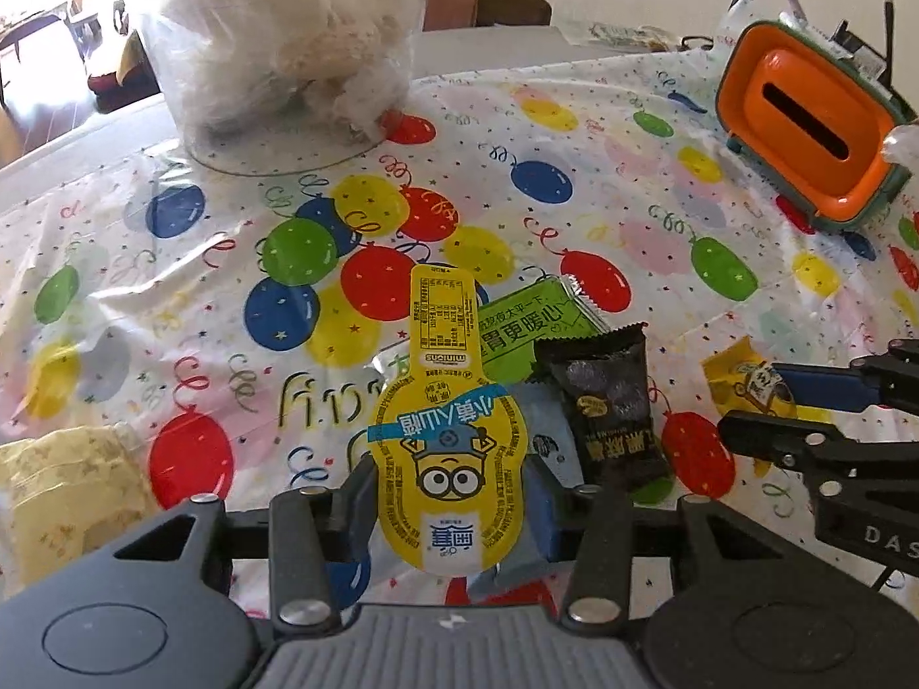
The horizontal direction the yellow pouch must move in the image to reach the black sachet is right.
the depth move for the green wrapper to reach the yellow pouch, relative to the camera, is closer
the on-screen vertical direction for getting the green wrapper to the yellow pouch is down
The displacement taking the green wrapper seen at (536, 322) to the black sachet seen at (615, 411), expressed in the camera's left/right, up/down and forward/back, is 2.8 centimeters to the right, 3.8 centimeters down and 3.5 centimeters back.
